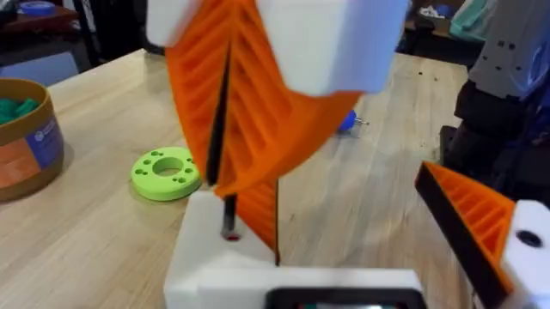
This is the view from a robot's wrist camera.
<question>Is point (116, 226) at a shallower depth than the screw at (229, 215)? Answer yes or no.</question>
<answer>No.</answer>
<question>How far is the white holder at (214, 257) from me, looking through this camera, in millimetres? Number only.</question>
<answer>119</answer>
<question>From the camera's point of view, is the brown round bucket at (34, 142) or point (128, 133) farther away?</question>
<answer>point (128, 133)</answer>
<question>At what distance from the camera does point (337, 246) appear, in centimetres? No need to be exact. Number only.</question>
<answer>34</answer>
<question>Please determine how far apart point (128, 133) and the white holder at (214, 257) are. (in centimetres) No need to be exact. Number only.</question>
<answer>43</answer>
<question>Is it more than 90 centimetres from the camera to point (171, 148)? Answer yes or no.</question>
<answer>No.</answer>
